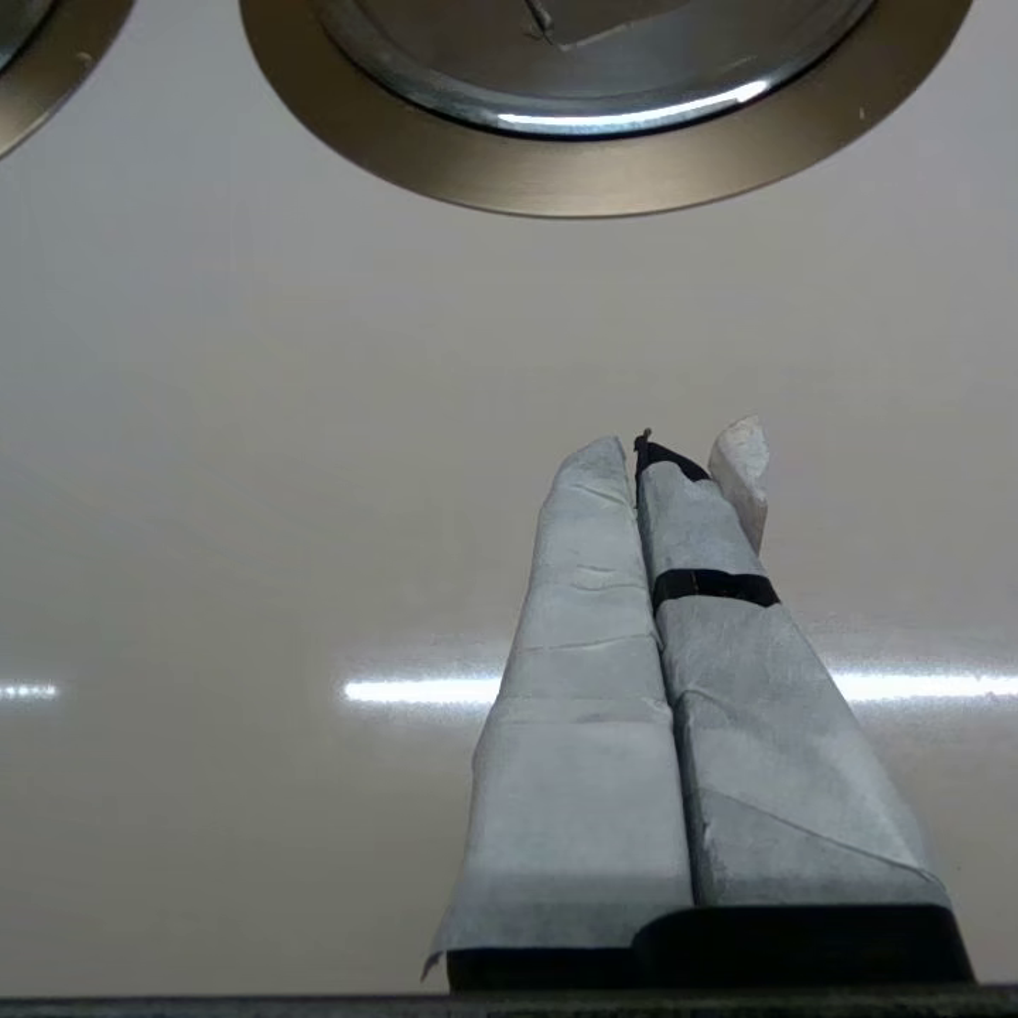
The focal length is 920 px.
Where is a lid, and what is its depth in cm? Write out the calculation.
Pixel: (583, 68)
Opposite edges: (362, 67), (805, 67)
Size in the image = 805 - 362 = 443 px
Real size: about 16.6 cm
Distance = focal length * real size / size in the image = 920 * 16.6 / 443 = 34.5 cm
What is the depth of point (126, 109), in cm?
36.3
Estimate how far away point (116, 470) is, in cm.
30.3
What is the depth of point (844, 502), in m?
0.276
